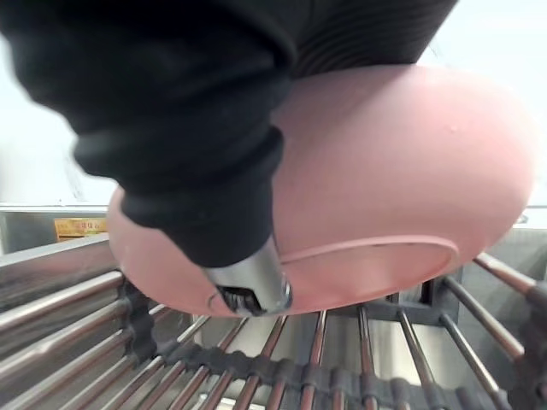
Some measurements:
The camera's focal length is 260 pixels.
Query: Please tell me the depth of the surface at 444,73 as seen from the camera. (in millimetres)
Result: It's 75 millimetres away.
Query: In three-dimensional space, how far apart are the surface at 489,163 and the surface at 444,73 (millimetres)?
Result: 30 millimetres
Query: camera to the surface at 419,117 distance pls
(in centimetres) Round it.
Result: I'd estimate 7 centimetres.
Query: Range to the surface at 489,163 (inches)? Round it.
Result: Estimated at 3 inches.
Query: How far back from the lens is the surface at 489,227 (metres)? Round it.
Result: The surface at 489,227 sits about 0.09 metres away.
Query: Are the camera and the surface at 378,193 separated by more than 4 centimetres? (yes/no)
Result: yes
